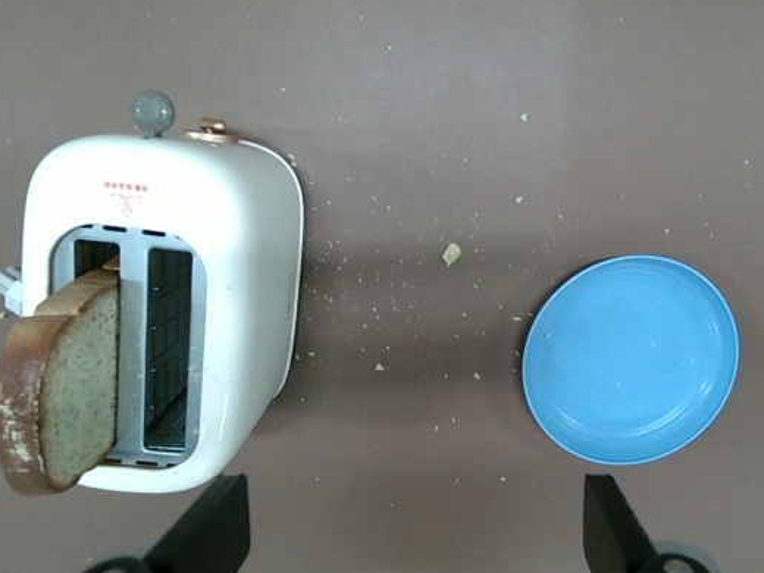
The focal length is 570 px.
I'm about to grab the blue plate located at [632, 359]. How wide is it? Round it. -> About 20 centimetres.
Could you work out the distance between the white toaster located at [231, 279] and the blue plate located at [632, 359]? Round it. -> About 37 centimetres.
What distance separates the blue plate located at [632, 359] from the camera? Round it. -> About 53 centimetres.
The white toaster located at [231, 279] — depth? Round it. -> About 33 centimetres.
